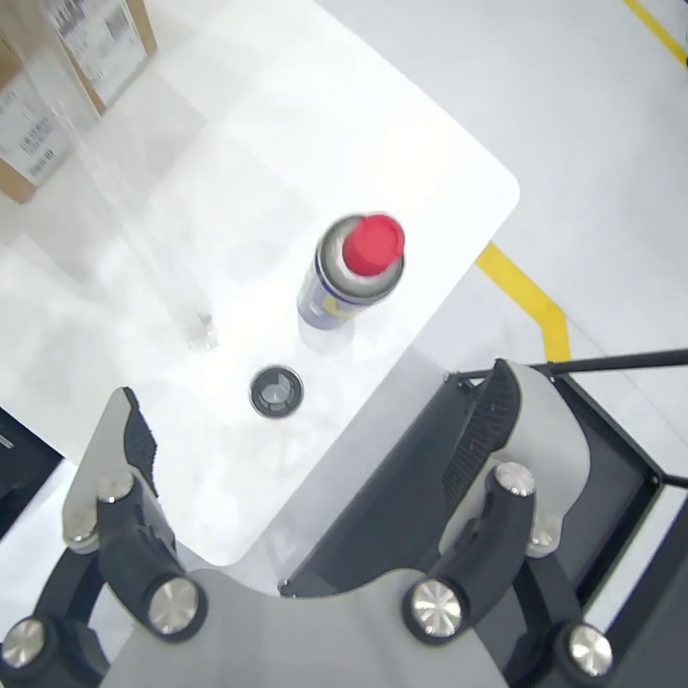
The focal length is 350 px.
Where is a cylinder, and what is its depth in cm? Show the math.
Location: (275, 392)
Opposite edges: (250, 392), (302, 392)
Size in the image = 302 - 250 = 52 px
Actual size ~ 5.5 cm
Distance from the camera = focal length * actual size / size in the image = 350 * 5.5 / 52 = 37.0 cm
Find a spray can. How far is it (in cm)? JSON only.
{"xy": [352, 273], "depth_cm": 23.5}
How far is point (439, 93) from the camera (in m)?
1.12
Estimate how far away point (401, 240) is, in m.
0.21
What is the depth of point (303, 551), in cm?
103.8
